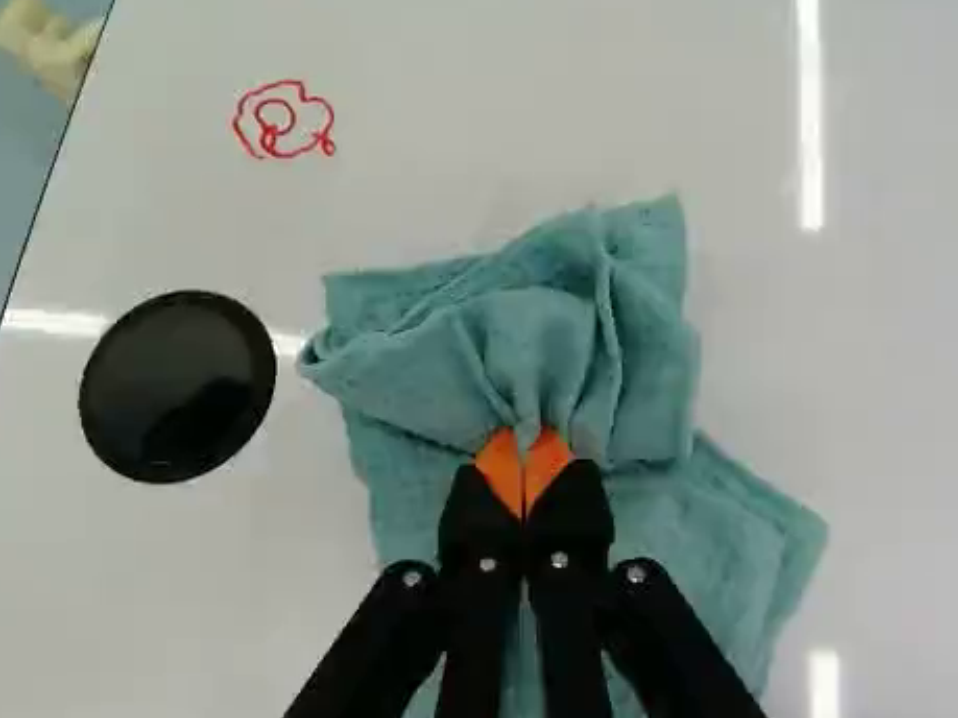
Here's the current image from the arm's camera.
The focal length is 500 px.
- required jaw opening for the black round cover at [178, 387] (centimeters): 9
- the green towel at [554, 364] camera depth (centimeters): 17
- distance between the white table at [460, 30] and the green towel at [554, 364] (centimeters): 22
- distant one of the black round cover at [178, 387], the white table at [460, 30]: white table
